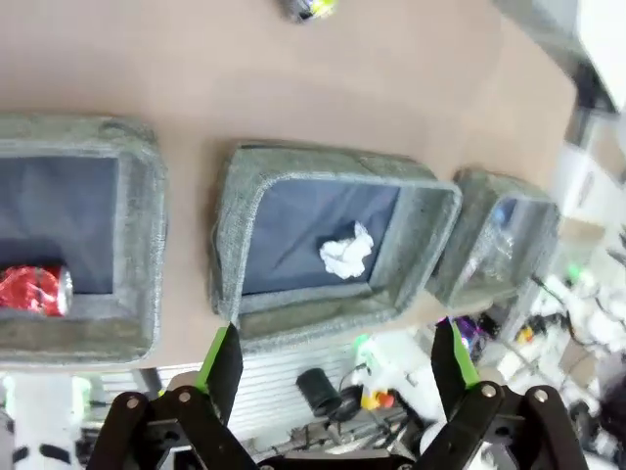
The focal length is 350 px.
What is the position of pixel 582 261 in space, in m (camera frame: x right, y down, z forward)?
(1.683, 0.138, 1.807)

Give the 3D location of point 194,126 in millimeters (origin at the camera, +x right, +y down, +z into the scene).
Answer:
(-117, -108, 314)

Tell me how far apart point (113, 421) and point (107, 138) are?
0.21 meters

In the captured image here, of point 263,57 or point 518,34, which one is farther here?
point 518,34

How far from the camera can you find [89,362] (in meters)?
0.28

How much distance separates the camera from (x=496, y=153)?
558mm

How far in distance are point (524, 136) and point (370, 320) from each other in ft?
1.50

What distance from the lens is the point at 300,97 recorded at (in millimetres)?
351

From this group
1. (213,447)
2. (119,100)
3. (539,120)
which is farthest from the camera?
(539,120)

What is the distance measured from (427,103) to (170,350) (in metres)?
0.47

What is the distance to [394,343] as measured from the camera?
0.85 metres

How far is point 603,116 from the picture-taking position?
81.79 inches

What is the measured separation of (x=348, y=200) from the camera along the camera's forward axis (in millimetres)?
439

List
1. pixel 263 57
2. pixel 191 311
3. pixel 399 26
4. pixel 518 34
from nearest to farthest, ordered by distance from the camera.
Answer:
1. pixel 263 57
2. pixel 399 26
3. pixel 191 311
4. pixel 518 34

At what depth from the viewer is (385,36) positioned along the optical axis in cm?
35.8

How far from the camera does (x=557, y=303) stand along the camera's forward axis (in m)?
1.52

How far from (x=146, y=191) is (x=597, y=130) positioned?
172.9 cm

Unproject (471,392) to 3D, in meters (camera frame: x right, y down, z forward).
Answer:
(0.046, 0.045, 0.091)

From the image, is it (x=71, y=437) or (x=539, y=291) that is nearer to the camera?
(x=71, y=437)

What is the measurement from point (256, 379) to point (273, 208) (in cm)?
53.0

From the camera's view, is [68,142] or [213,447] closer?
[213,447]

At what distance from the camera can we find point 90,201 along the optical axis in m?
0.29

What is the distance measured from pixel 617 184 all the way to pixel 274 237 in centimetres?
231.2
